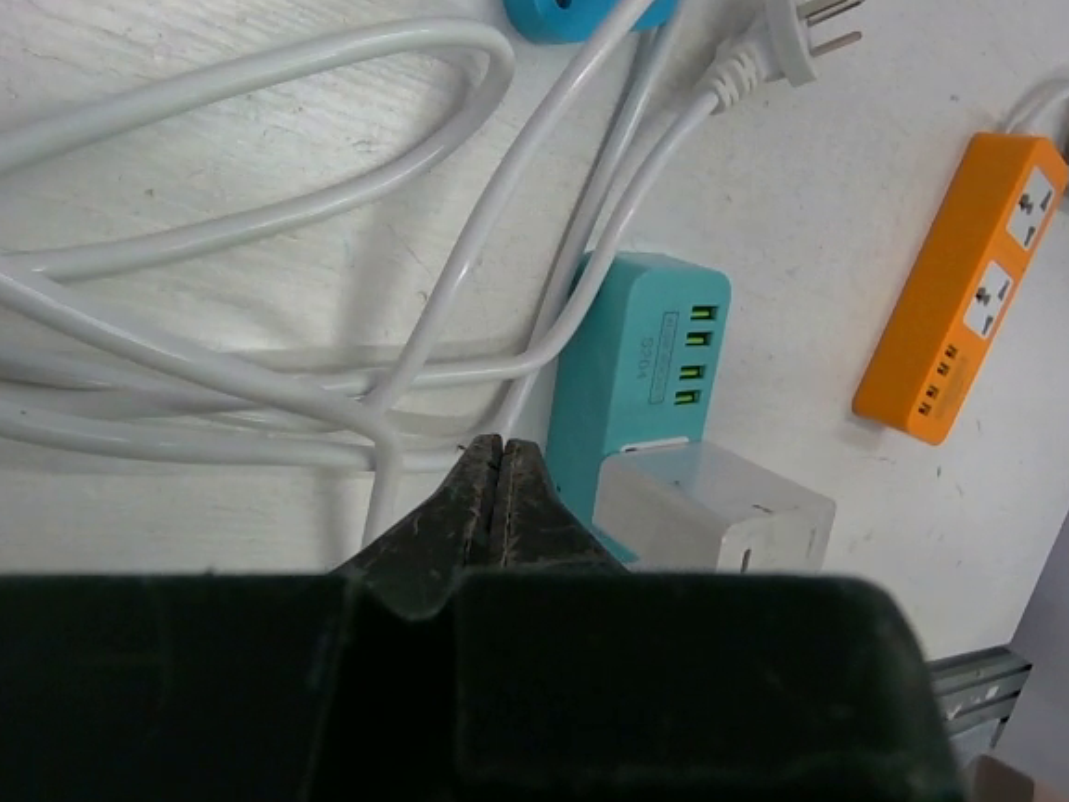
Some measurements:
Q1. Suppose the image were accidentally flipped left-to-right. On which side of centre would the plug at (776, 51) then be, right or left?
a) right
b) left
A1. b

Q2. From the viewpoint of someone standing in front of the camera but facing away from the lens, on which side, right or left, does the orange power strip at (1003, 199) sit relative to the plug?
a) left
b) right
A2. b

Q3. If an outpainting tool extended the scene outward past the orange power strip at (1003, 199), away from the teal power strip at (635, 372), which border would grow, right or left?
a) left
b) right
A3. b

